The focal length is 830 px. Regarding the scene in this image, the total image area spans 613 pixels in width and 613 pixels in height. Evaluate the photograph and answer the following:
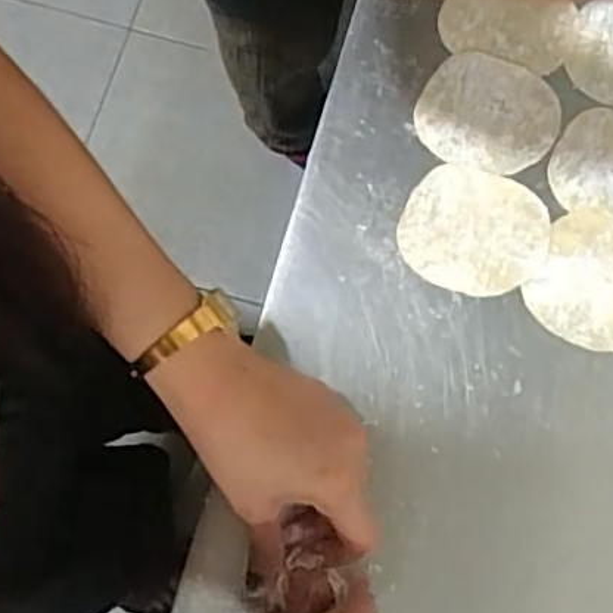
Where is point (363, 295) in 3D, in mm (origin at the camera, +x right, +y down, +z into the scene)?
(33, -7, 485)

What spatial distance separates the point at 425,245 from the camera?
48.8 centimetres

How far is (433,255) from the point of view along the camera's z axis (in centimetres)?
48.7

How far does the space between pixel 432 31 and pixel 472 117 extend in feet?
0.201

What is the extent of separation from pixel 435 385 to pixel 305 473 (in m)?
0.114

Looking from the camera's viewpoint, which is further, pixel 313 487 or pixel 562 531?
pixel 562 531

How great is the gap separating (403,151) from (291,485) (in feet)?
0.714

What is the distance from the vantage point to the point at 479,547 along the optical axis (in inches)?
17.97

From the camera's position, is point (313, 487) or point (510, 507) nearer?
point (313, 487)

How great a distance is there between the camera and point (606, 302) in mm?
479

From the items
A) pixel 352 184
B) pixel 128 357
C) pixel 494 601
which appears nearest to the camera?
pixel 128 357

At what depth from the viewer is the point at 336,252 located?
490mm

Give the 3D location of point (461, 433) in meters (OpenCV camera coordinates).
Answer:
(0.087, 0.071, 0.468)

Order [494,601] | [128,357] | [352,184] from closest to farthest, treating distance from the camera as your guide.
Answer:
1. [128,357]
2. [494,601]
3. [352,184]

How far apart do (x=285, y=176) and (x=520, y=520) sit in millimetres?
945

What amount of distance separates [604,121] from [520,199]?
0.076m

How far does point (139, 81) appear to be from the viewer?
4.532ft

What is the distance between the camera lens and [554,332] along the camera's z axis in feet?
1.565

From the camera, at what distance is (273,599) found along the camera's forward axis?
436mm

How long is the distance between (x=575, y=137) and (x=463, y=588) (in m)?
0.270

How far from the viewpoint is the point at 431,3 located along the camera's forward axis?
517 mm

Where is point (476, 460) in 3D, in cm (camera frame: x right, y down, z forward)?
(9.5, 8.5, 46.5)
